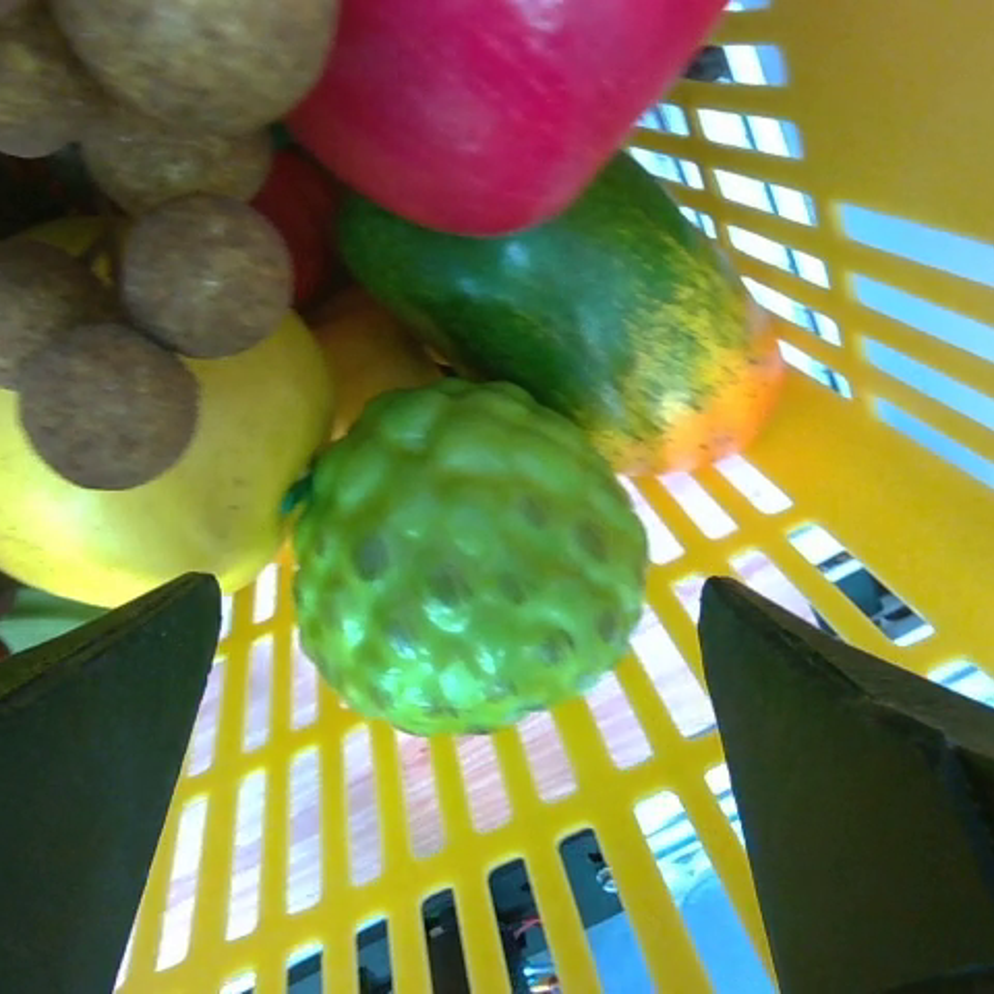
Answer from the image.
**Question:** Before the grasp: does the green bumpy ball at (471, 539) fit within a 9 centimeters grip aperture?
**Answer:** yep

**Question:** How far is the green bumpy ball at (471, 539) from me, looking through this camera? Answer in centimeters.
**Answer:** 14

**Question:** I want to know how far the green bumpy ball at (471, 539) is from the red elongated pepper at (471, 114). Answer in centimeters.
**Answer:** 7

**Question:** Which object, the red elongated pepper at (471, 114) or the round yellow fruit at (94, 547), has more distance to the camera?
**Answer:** round yellow fruit

